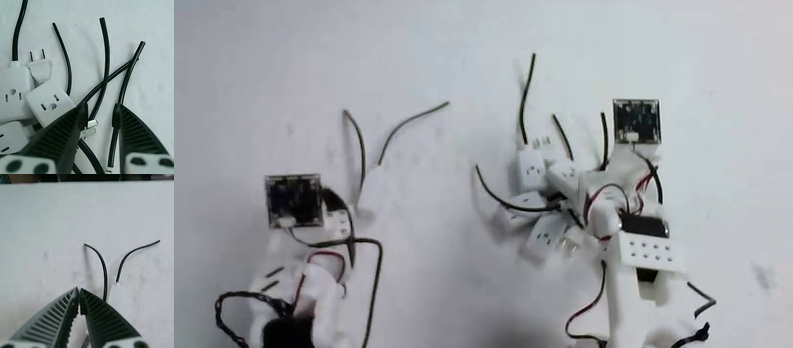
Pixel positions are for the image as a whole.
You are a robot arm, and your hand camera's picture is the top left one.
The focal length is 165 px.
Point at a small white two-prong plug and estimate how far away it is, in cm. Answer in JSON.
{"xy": [40, 70], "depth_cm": 16.9}
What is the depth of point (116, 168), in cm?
16.1
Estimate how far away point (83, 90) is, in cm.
17.8
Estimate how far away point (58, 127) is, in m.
0.104
